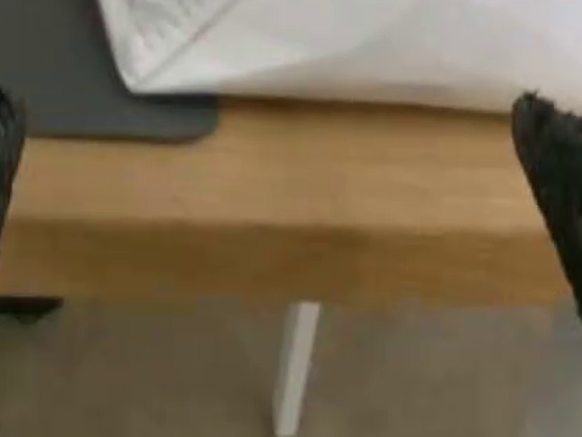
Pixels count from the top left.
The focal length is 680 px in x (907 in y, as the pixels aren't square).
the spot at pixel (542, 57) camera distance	23.1 centimeters
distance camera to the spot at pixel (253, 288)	20.2 centimeters
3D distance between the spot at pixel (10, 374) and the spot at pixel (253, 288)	105.0 centimeters
